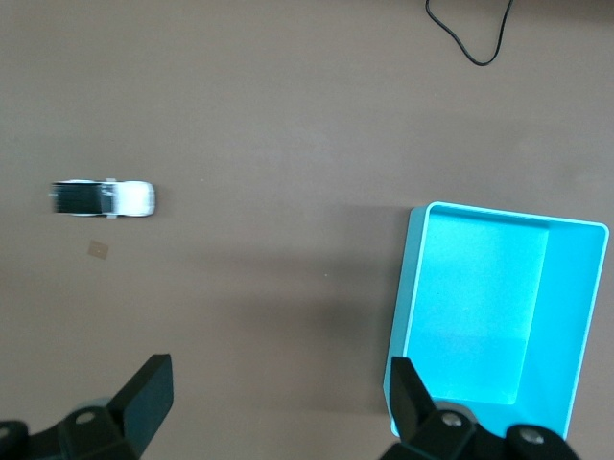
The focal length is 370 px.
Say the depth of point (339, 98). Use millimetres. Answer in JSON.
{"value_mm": 553}
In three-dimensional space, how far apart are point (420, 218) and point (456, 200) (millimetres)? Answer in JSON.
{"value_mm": 107}
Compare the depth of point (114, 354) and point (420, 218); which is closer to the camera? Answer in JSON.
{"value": "point (420, 218)"}
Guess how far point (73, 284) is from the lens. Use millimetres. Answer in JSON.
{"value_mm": 572}
